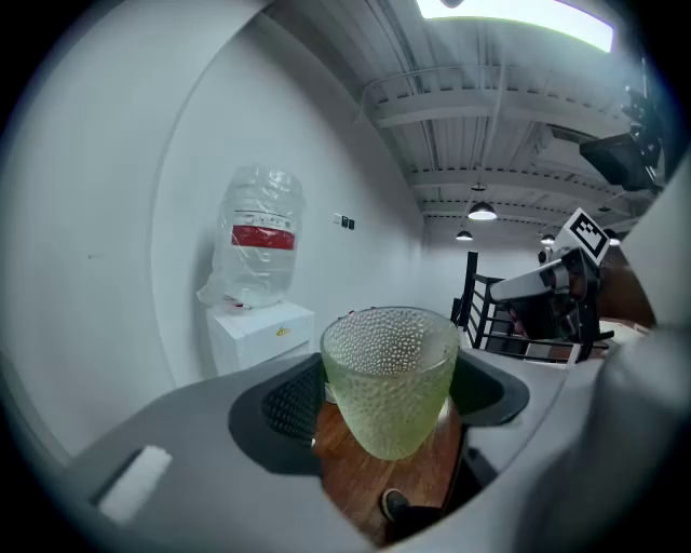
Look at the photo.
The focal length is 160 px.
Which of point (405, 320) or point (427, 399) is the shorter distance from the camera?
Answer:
Point (427, 399)
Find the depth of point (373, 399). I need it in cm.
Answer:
7.1 centimeters
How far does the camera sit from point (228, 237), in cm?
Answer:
39.6 centimeters
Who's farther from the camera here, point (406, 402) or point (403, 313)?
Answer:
Point (403, 313)
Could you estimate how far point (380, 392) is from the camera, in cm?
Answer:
6.9 centimeters
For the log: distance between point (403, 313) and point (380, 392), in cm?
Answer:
6.1 centimeters
